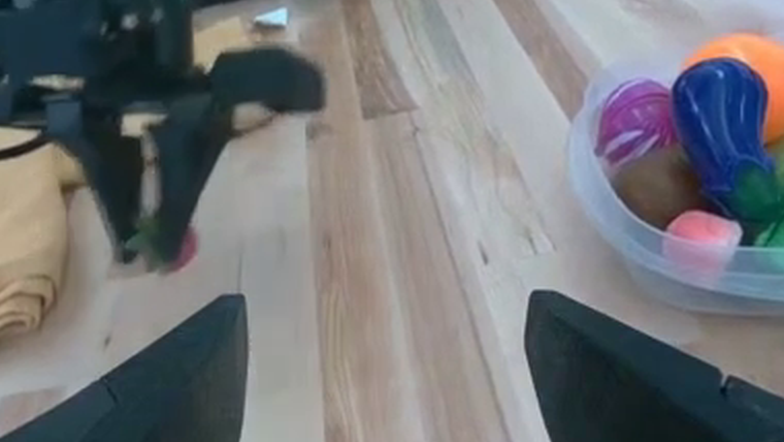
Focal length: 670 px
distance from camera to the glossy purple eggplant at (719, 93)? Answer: approx. 28.1cm
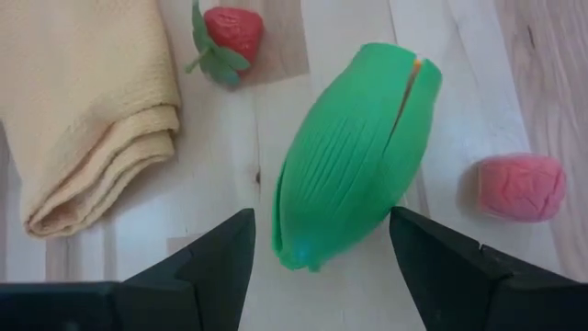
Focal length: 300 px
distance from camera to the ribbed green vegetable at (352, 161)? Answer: approx. 9.6cm
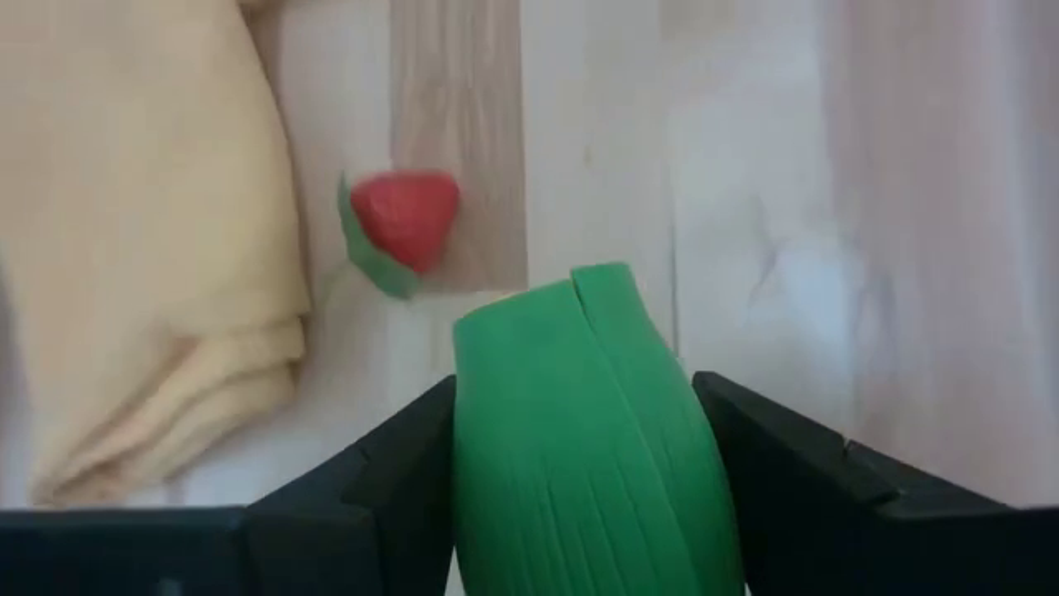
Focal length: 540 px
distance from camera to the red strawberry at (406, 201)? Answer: approx. 14.9cm
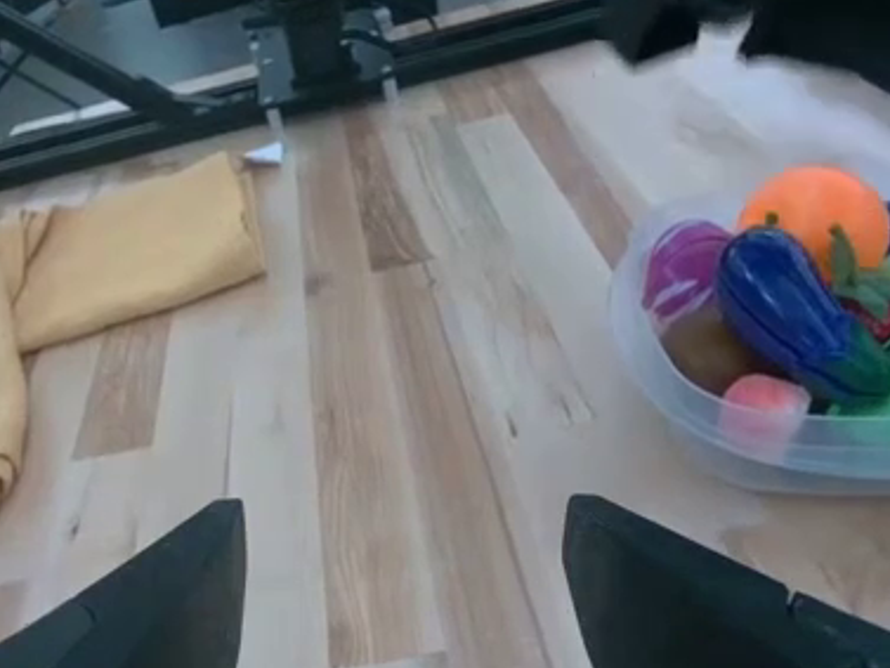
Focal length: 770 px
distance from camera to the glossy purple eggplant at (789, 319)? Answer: approx. 26.7cm
